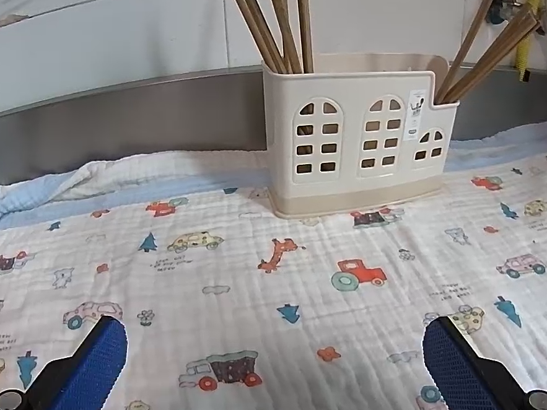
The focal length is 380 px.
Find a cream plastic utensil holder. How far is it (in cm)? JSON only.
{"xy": [357, 135], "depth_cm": 32.9}
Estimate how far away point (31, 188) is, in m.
0.40
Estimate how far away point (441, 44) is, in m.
0.46
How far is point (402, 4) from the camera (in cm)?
41.8
